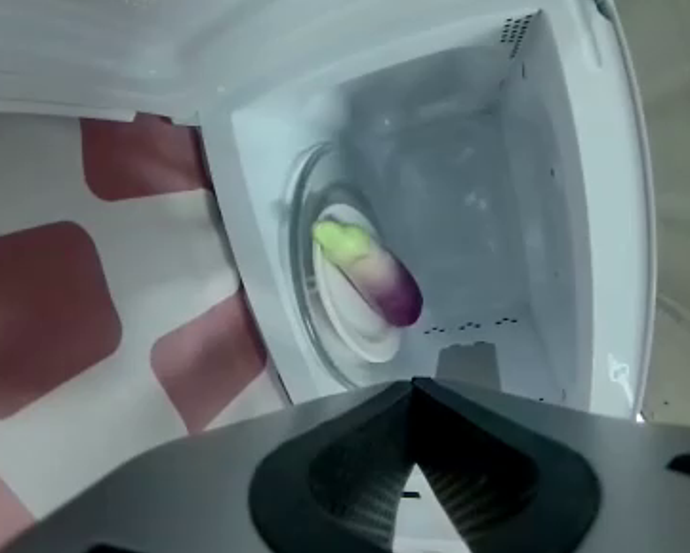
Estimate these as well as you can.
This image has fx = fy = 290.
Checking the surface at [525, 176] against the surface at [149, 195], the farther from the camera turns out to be the surface at [525, 176].
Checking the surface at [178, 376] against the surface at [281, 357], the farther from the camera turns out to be the surface at [281, 357].
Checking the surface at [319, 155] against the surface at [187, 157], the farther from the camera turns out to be the surface at [319, 155].
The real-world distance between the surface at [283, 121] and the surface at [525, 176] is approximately 0.248 m.
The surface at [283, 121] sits 0.191 m from the camera.
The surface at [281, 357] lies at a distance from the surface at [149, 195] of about 0.134 m.
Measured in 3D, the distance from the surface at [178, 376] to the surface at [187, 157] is 0.137 m.
